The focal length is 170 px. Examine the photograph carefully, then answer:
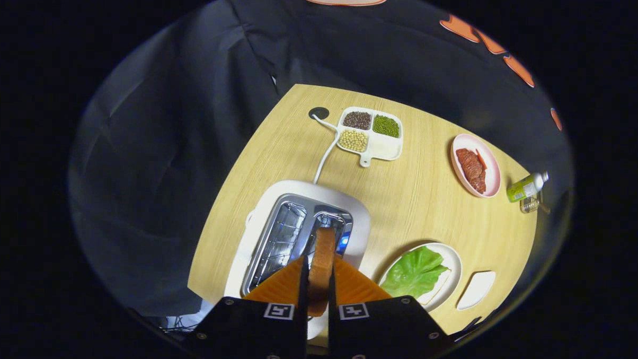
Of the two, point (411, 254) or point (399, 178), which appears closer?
point (411, 254)

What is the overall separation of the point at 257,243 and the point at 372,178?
0.917 ft

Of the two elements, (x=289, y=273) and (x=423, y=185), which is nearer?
(x=289, y=273)

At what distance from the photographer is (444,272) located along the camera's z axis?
231mm

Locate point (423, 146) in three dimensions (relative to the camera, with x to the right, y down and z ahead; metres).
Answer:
(0.266, -0.100, 0.381)

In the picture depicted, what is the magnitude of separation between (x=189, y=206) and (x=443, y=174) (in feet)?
2.920

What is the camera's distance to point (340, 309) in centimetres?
6.0

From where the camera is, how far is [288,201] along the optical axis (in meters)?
0.175

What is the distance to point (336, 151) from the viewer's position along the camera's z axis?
39.2cm

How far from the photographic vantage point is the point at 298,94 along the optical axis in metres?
0.505

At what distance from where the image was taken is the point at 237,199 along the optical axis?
359mm

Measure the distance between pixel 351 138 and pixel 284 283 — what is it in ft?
1.188

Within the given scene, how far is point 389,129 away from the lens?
39.1 centimetres

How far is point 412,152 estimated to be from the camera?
0.375m

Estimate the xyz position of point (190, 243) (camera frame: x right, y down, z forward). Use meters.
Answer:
(-0.580, 0.318, 0.571)

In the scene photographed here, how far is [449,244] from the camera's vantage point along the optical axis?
274mm

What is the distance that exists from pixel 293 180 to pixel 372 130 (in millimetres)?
293

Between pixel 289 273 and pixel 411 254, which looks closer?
pixel 289 273

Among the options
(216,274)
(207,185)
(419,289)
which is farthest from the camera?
(207,185)

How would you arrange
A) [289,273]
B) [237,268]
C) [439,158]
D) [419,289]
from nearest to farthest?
[289,273] → [237,268] → [419,289] → [439,158]

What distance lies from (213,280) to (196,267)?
0.060 meters

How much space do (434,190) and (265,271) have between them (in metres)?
0.375

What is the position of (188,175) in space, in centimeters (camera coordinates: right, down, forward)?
(-53.0, -2.7, 56.3)
